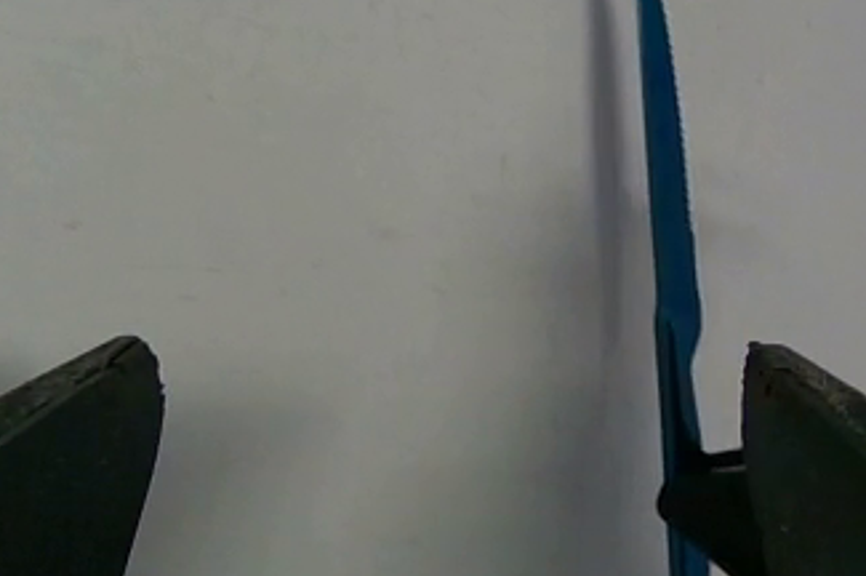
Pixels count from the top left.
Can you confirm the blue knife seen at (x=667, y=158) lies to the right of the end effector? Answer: yes
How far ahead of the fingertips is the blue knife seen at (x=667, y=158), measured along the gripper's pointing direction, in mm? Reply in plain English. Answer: Along the tool axis, the blue knife seen at (x=667, y=158) sits beyond the tool tip by 130mm.
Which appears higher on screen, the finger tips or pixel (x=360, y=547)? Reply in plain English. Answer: The finger tips are higher in the image.
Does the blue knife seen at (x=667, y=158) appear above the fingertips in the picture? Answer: Yes.
